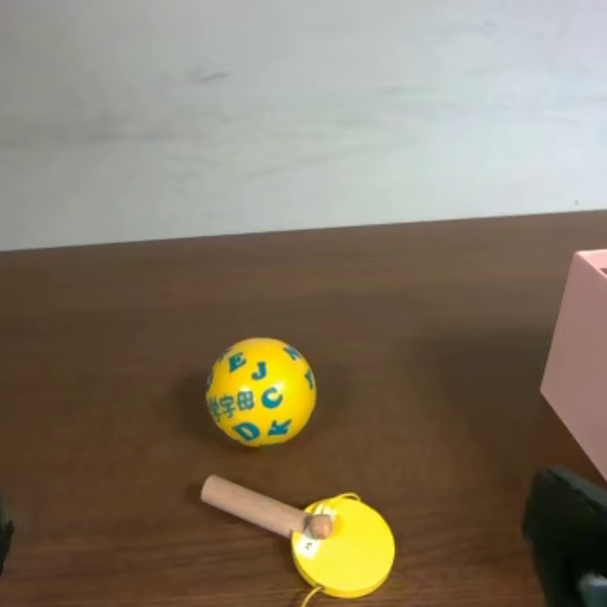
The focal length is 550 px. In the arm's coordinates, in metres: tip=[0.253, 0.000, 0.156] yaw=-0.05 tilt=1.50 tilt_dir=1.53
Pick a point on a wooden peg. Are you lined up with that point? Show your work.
Wooden peg: at (312, 531)
Going straight down, the gripper lands: below the image
Gap right in the image ~ 0.013 m
Gap up in the image ~ 0.109 m
Image right, in the arm's axes = (cos(yaw), sin(yaw)) = (cos(-0.05), sin(-0.05)) = (0.999, -0.050)
Image up, in the arm's axes = (-sin(yaw), cos(yaw)) = (0.050, 0.999)
Move = gap right * image right + gap up * image up = 0.013 * (0.999, -0.050) + 0.109 * (0.050, 0.999) = (0.018, 0.108) m
New position = tip + move = (0.253, 0.000) + (0.018, 0.108) = (0.271, 0.108) m
Distance to move = sqrt(0.018**2 + 0.108**2) = 0.109 m
Lined up (within 0.02 m)? 0.109 >= 0.02, so no
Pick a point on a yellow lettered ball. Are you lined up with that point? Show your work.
Yellow lettered ball: at (260, 393)
Going straight down, the gripper lands: below the image
Gap right in the image ~ -0.012 m
Gap up in the image ~ 0.171 m
Image right, in the arm's axes = (cos(yaw), sin(yaw)) = (cos(-0.05), sin(-0.05)) = (0.999, -0.050)
Image up, in the arm's axes = (-sin(yaw), cos(yaw)) = (0.050, 0.999)
Move = gap right * image right + gap up * image up = -0.012 * (0.999, -0.050) + 0.171 * (0.050, 0.999) = (-0.003, 0.171) m
New position = tip + move = (0.253, 0.000) + (-0.003, 0.171) = (0.250, 0.171) m
Distance to move = sqrt((-0.003)**2 + 0.171**2) = 0.171 m
Lined up (within 0.02 m)? 0.171 >= 0.02, so no
